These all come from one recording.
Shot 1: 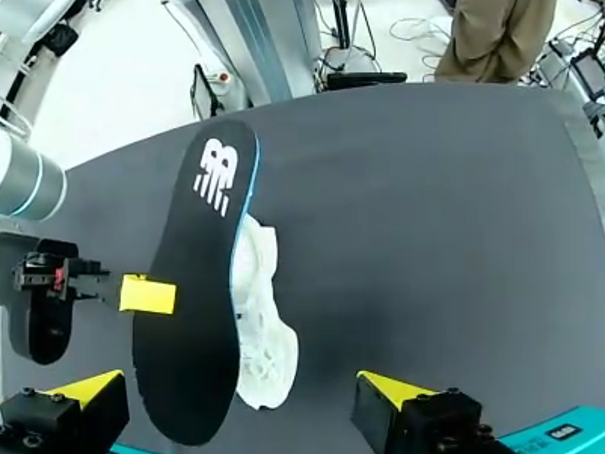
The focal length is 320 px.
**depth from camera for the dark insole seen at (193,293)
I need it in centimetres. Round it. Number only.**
22

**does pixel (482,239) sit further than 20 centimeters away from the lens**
Yes.

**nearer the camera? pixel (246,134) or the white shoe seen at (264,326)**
pixel (246,134)

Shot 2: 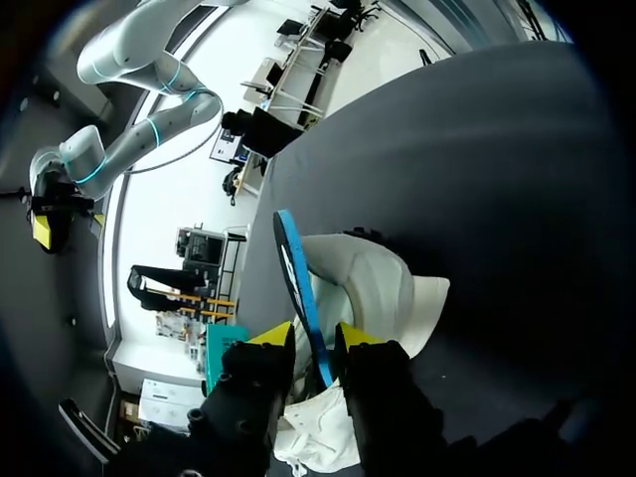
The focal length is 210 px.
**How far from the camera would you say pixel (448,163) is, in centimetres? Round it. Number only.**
16

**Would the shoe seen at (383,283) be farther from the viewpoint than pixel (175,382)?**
No.

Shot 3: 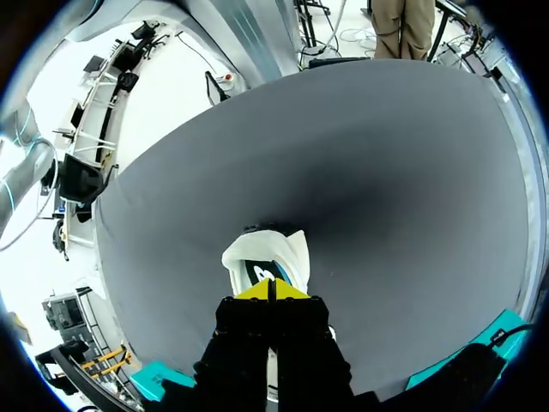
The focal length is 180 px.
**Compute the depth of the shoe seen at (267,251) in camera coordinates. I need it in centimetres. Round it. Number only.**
17

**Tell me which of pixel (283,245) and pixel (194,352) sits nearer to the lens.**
pixel (283,245)

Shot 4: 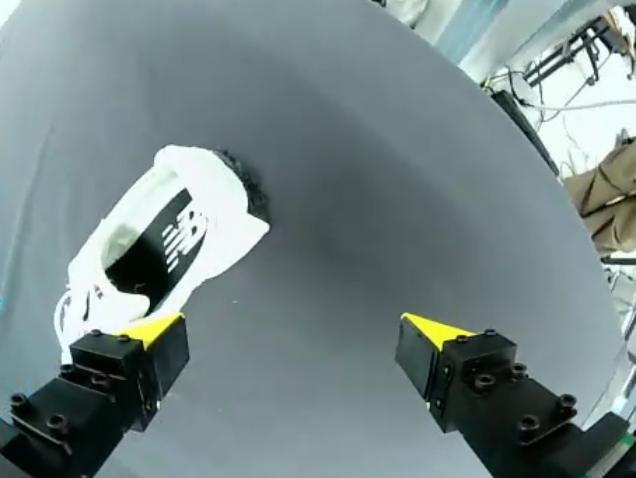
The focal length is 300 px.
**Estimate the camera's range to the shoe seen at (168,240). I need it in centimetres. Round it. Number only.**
22

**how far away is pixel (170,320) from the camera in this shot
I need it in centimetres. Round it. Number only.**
10

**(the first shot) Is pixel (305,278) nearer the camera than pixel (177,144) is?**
Yes.

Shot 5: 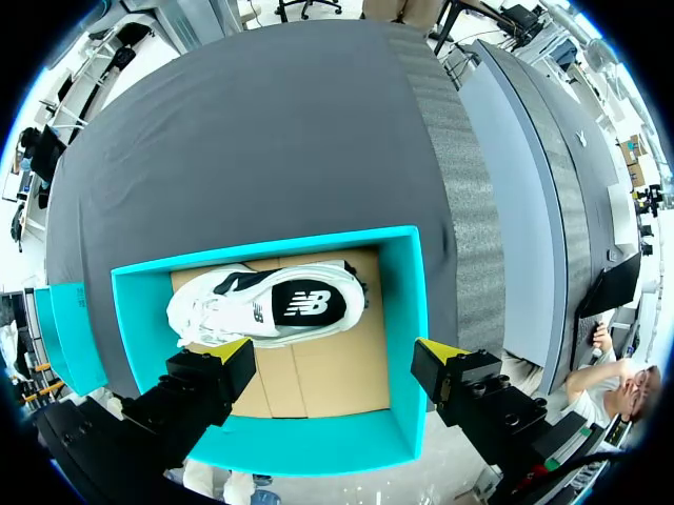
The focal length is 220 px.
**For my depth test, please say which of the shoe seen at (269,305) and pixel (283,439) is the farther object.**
pixel (283,439)

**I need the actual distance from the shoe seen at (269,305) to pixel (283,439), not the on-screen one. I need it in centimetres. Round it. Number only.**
24

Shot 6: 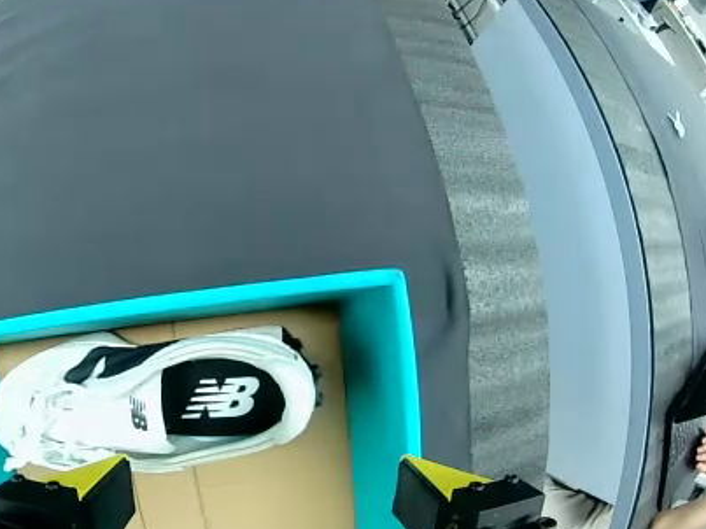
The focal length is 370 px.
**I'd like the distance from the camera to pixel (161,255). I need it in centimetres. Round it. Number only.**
30

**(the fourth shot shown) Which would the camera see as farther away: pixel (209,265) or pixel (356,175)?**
pixel (356,175)

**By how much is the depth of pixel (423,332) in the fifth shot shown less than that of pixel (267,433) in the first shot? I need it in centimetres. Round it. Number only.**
23

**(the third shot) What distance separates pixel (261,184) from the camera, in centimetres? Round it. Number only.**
27

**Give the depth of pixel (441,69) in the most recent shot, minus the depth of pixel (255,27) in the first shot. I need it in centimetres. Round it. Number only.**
-26

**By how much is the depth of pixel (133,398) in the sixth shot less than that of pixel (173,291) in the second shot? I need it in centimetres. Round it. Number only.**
192

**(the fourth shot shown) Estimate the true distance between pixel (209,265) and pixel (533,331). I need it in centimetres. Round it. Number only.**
36

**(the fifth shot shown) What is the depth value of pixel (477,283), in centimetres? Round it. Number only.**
34

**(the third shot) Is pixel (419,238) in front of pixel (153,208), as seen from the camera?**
Yes.

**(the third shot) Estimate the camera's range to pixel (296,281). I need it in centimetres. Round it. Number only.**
17

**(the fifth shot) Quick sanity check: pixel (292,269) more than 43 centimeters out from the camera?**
No.

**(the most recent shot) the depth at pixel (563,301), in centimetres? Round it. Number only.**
71

